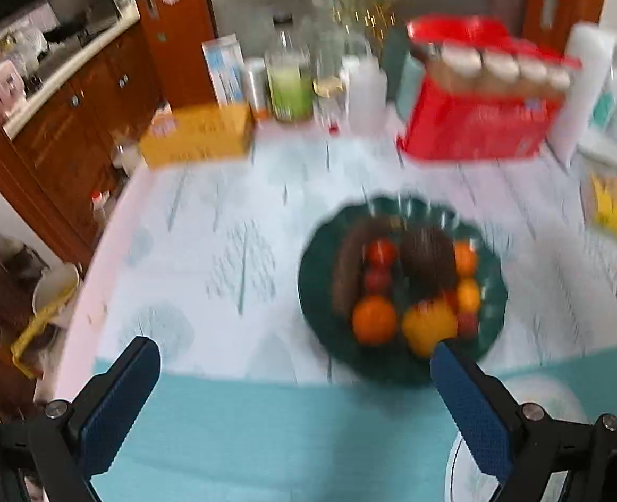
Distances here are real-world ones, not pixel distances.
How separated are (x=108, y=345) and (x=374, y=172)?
17.08 inches

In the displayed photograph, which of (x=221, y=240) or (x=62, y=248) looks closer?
(x=221, y=240)

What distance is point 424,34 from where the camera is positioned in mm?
309

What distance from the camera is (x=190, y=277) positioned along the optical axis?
0.380 metres

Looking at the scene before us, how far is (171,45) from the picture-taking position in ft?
1.593

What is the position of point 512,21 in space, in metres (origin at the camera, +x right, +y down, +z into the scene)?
(0.408, -0.445, 0.426)

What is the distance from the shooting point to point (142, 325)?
0.345 meters

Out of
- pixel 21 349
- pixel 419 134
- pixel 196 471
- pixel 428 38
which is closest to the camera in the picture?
pixel 196 471

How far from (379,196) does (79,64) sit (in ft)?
4.776

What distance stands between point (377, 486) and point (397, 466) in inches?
1.08

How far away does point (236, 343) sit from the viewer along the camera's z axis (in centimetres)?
33.3

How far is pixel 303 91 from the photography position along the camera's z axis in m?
0.484

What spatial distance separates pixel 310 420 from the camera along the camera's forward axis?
0.286 m

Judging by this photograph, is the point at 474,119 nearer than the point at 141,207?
Yes

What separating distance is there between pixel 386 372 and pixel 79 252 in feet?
4.248

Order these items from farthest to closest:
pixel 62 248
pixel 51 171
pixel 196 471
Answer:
pixel 62 248 → pixel 51 171 → pixel 196 471

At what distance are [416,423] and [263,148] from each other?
448mm

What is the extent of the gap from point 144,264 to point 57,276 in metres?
1.056

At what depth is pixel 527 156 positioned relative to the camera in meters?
0.478

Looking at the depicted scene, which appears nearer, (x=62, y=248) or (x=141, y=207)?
(x=141, y=207)

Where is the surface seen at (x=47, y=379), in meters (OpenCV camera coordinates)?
(-1.043, 0.526, 0.931)

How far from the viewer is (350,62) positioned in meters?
0.471

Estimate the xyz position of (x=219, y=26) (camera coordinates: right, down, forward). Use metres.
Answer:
(-0.155, -0.406, 0.474)
